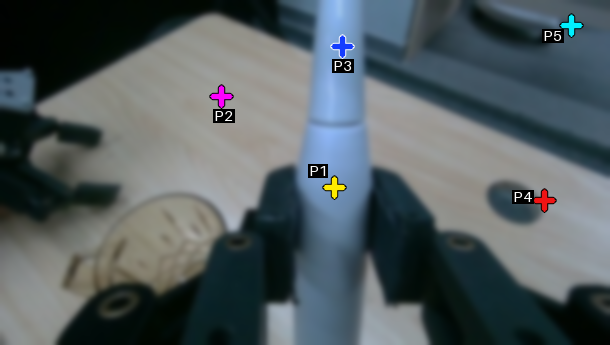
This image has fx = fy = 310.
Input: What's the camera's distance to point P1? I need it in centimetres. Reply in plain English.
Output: The camera's distance to point P1 comes out to 8.7 cm.
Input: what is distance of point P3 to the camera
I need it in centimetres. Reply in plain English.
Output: The range from the camera to point P3 is 8.1 cm.
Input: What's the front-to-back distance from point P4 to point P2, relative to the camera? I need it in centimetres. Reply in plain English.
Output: How much farther point P2 is than point P4 from the camera: 11.0 cm.
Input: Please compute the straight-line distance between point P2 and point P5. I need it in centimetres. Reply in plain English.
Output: Taking depth into account, point P2 and point P5 are 185.5 cm apart.
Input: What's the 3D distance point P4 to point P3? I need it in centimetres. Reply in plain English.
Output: The vector from point P4 to point P3 has a length of 32.1 cm.
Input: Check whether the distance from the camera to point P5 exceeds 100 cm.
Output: Yes
